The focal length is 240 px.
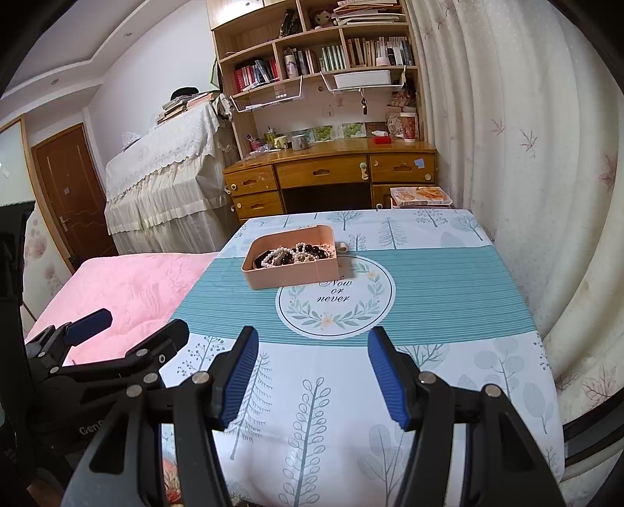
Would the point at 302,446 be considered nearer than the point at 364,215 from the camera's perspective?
Yes

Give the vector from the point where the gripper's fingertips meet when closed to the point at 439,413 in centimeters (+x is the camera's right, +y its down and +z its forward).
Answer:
(3.9, 0.9, -7.2)

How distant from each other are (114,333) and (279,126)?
1603mm

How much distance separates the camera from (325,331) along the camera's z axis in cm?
33.7

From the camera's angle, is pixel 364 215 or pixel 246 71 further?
pixel 246 71

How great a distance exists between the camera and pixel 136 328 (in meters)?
0.600

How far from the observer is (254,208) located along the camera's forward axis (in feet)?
4.520

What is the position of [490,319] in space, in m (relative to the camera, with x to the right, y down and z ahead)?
(0.268, 0.077, 0.281)

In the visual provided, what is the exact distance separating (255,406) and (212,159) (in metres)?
1.452

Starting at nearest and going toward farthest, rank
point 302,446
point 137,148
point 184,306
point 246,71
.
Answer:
1. point 302,446
2. point 184,306
3. point 246,71
4. point 137,148

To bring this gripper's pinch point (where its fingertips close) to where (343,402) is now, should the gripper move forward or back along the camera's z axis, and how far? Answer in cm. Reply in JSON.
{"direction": "forward", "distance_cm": 11.8}

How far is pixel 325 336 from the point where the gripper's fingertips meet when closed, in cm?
21.1

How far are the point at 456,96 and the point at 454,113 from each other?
75 mm

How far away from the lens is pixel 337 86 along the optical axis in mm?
1022

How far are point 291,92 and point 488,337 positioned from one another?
66.38 inches

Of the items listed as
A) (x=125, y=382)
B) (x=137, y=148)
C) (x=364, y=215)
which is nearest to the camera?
(x=125, y=382)

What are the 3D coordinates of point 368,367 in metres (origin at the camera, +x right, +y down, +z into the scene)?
(0.070, 0.124, 0.279)

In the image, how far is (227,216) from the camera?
1.472m

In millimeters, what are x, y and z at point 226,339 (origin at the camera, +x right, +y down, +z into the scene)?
(-139, 113, 356)

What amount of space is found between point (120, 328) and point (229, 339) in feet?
1.959

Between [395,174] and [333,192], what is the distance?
465 millimetres

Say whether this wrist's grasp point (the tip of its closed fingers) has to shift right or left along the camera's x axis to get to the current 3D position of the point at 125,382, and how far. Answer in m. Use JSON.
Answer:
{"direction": "left", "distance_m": 0.087}

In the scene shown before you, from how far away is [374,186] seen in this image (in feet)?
3.700

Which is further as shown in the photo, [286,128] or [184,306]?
[286,128]

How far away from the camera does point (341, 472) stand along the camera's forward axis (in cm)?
17.8

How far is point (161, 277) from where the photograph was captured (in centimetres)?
79.5

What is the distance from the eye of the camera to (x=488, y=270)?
1.177 ft
